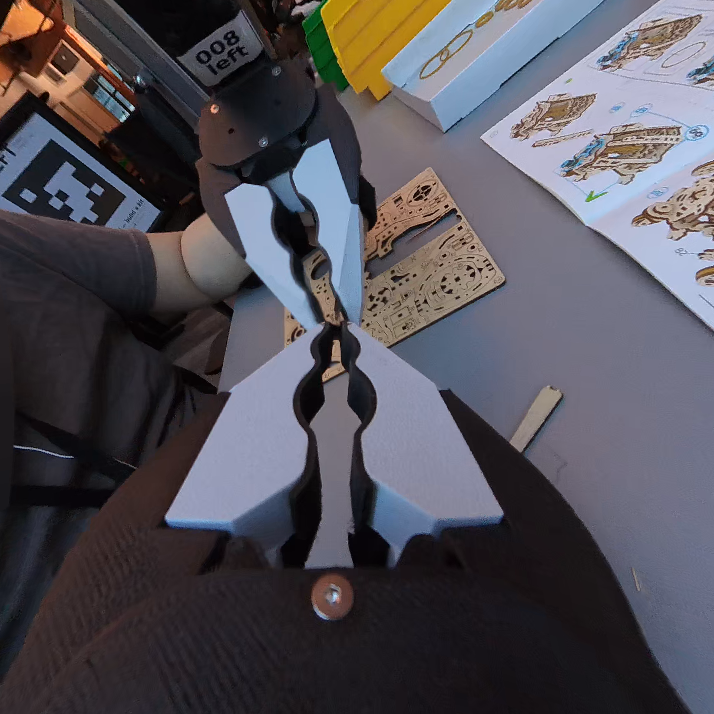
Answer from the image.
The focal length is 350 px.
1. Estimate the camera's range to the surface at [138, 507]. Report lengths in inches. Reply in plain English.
2.5 in, roughly.
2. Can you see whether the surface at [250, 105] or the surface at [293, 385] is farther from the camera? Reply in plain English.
Farther: the surface at [250, 105]
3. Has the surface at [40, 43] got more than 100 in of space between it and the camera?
Yep
